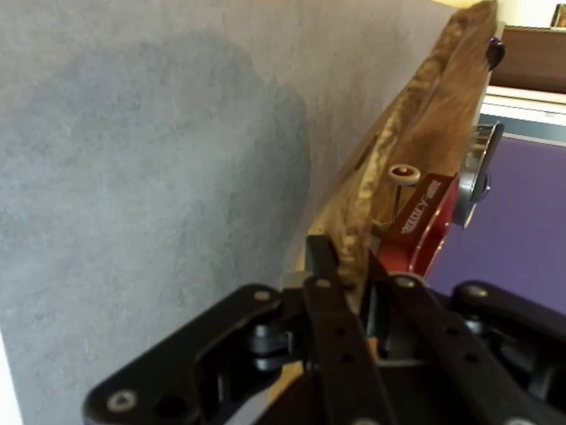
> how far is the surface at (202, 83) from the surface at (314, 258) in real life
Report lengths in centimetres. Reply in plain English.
As the crow flies, the surface at (314, 258) to the surface at (202, 83) is 10 cm.
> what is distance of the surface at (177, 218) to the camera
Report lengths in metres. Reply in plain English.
Relative to the camera, the surface at (177, 218) sits at a depth of 0.21 m.
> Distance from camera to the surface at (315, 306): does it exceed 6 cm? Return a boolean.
True
